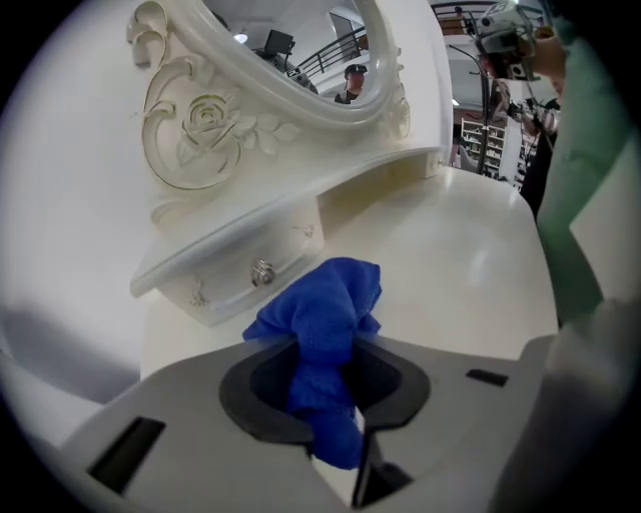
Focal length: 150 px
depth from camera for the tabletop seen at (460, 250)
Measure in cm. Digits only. 16.2
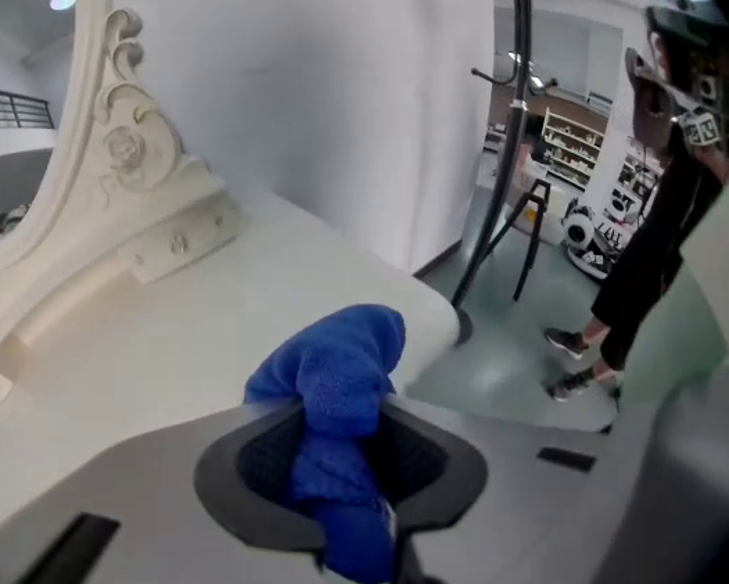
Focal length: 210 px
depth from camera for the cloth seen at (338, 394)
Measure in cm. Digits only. 8.5
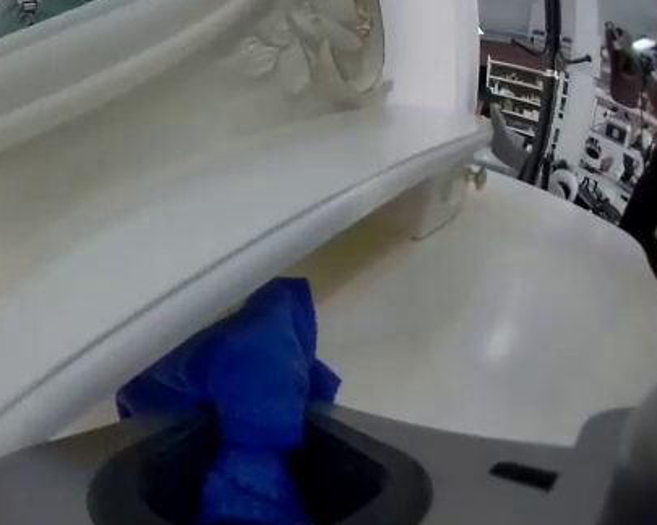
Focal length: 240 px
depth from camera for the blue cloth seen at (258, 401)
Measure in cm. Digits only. 7.6
